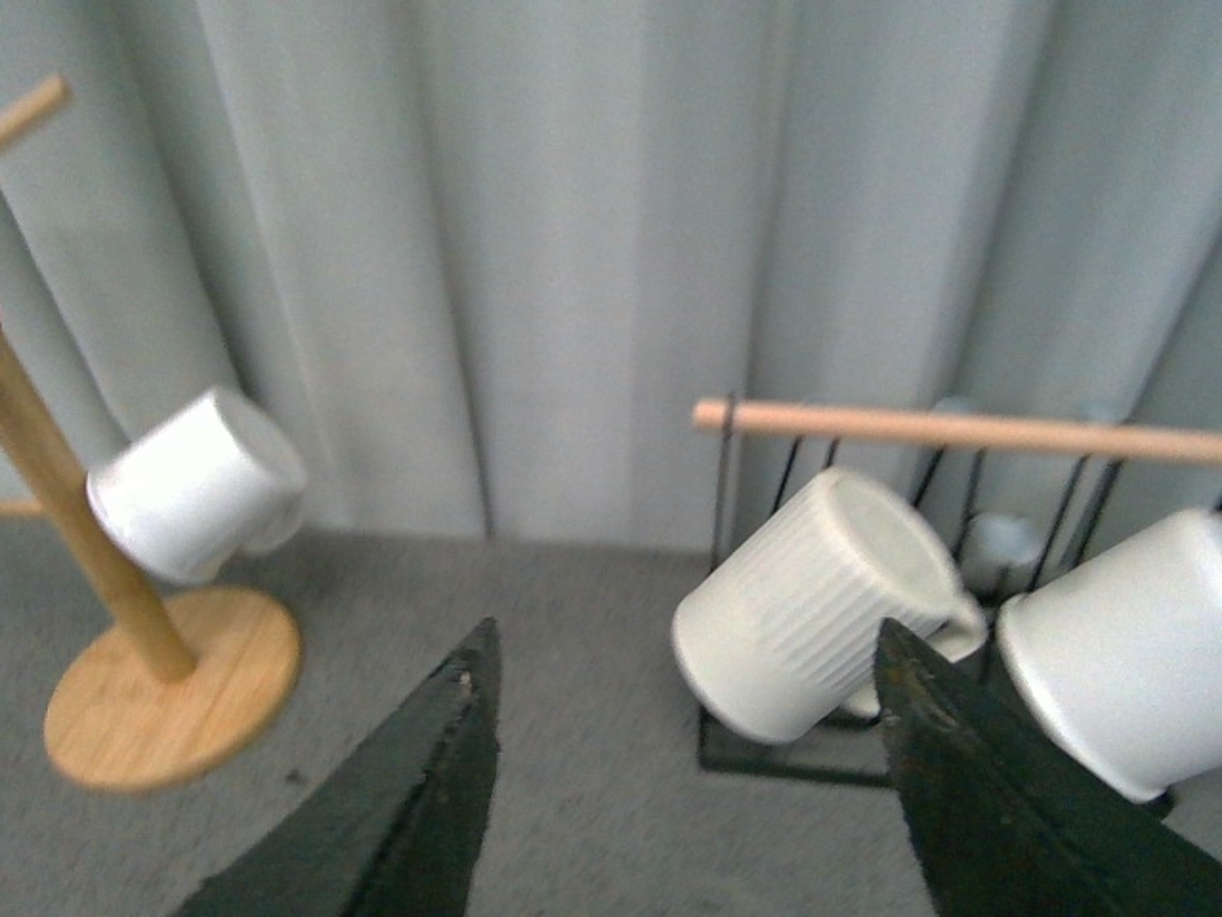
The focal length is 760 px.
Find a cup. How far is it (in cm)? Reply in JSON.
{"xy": [210, 486], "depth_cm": 33.4}
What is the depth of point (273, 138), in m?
0.346
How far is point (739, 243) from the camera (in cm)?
39.2
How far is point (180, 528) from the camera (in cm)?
33.2
